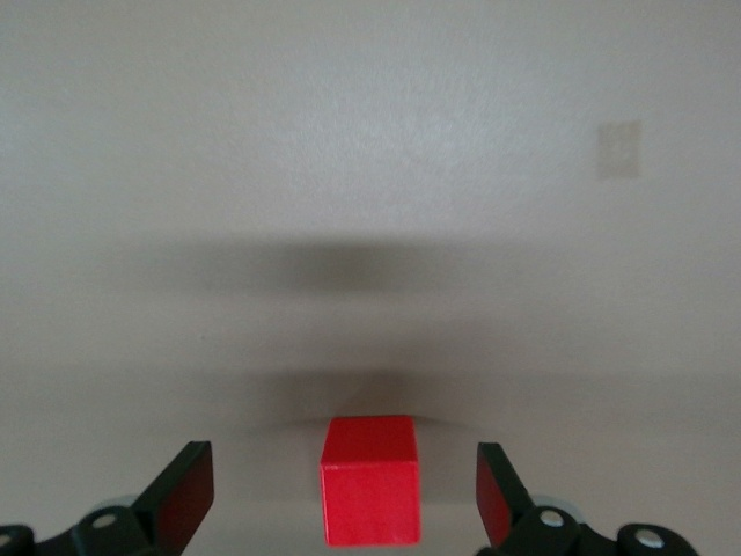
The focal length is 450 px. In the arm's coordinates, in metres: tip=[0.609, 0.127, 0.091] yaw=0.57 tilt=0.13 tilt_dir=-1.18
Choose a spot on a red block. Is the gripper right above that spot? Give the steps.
Red block: pixel (368, 468)
Spot straight below the gripper: (360, 354)
Offset right in the picture ≈ 0.006 m
Offset up in the picture ≈ -0.038 m
Picture right, in the arm's axes = (cos(yaw), sin(yaw)) = (cos(0.57), sin(0.57)) = (0.842, 0.540)
Picture up, in the arm's axes = (-sin(yaw), cos(yaw)) = (-0.540, 0.842)
Move = offset right × picture right + offset up × picture up = 0.006 × (0.842, 0.540) + (-0.038) × (-0.540, 0.842) = (0.026, -0.029) m
Goal = tip + move = (0.609, 0.127) + (0.026, -0.029) = (0.635, 0.098) m
Distance to move = √(0.026² + (-0.029)²) = 0.039 m
Lined up (within 0.02 m)? 0.039 ≥ 0.02, so no
